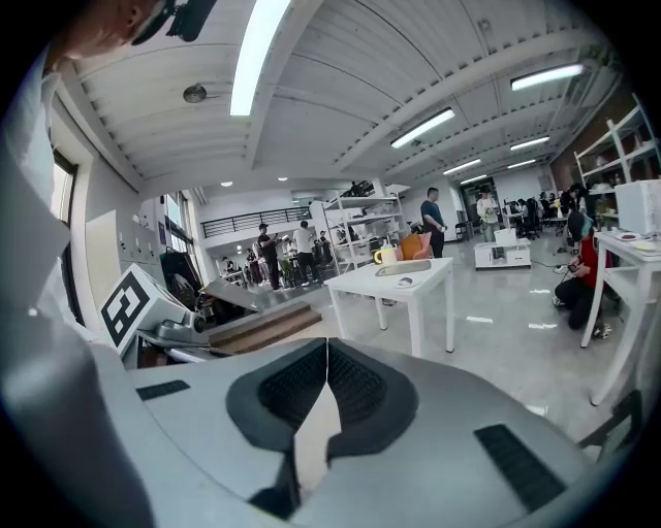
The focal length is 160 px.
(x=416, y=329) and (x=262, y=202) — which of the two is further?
(x=262, y=202)

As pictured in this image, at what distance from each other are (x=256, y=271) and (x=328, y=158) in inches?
171.98

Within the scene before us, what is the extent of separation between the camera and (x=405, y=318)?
170.8cm

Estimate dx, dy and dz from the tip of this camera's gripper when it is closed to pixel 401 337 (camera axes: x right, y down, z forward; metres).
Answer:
(0.715, 0.707, 1.281)

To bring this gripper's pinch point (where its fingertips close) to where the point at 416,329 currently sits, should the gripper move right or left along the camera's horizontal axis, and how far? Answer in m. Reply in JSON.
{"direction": "right", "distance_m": 0.426}

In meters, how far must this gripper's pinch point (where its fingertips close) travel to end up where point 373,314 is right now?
2.147

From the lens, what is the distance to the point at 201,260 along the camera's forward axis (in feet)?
17.083

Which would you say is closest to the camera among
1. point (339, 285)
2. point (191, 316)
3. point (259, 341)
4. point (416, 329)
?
point (191, 316)

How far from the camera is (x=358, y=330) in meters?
1.747

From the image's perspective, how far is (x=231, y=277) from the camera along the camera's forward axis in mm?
5347

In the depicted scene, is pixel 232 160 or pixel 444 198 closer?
pixel 232 160

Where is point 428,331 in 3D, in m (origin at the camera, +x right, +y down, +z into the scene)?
(0.979, 0.701, 1.336)

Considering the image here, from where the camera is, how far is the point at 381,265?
1340 millimetres

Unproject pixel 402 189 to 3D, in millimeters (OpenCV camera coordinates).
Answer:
(2902, -2911, 5629)

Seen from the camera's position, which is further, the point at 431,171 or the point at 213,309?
the point at 431,171

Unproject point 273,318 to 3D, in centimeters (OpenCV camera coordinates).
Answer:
(-85.8, 85.8, 221.0)

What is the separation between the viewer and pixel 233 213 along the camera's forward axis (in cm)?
566.0

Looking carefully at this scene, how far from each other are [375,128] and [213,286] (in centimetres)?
395.6

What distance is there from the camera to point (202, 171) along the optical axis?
6.466 feet

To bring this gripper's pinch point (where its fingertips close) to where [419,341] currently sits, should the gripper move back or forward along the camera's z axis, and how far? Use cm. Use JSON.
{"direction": "forward", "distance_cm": 55.8}

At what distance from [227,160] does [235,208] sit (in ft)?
13.503

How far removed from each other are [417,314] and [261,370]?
75.8 centimetres

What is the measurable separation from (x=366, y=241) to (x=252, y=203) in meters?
5.274

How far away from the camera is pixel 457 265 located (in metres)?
2.903

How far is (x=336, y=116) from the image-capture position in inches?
73.75

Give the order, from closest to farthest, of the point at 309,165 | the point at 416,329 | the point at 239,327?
1. the point at 416,329
2. the point at 239,327
3. the point at 309,165

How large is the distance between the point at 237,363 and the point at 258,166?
3.300 meters
